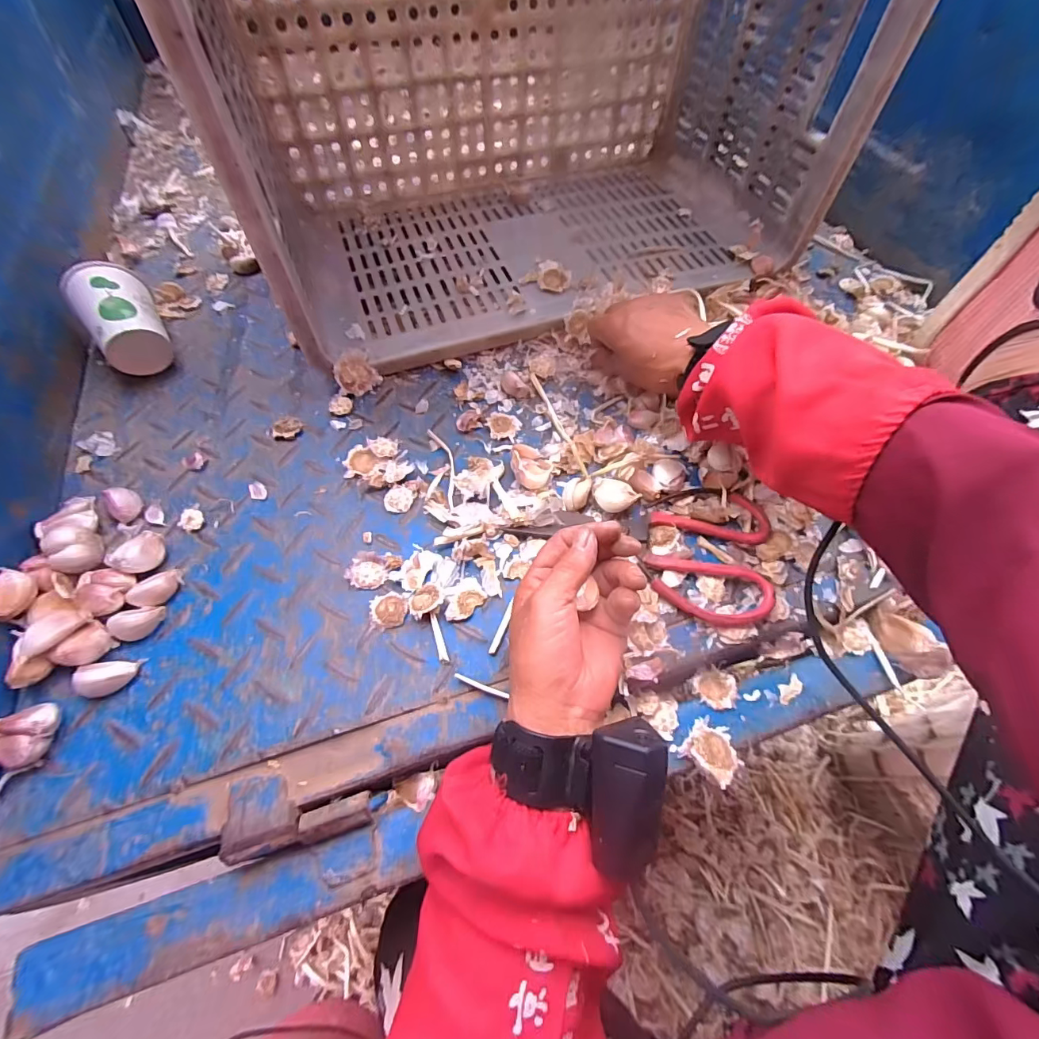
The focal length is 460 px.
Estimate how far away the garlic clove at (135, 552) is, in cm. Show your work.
Edge pixels: (107, 565), (162, 536)
True span ≈ 4.6 cm
Span in the image = sqrt((162 - 107)^2 + (565 - 536)^2) = 62 px
Distance from the camera = focal length * true span / span in the image = 460 * 4.6 / 62 = 34.1 cm
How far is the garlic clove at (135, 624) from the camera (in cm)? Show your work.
Edge pixels: (105, 625), (165, 617)
True span ≈ 4.2 cm
Span in the image = sqrt((165 - 105)^2 + (625 - 617)^2) = 61 px
Distance from the camera = focal length * true span / span in the image = 460 * 4.2 / 61 = 31.7 cm
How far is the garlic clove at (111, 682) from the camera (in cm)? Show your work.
Edge pixels: (70, 684), (140, 671)
True span ≈ 4.6 cm
Span in the image = sqrt((140 - 70)^2 + (684 - 671)^2) = 71 px
Distance from the camera = focal length * true span / span in the image = 460 * 4.6 / 71 = 29.8 cm
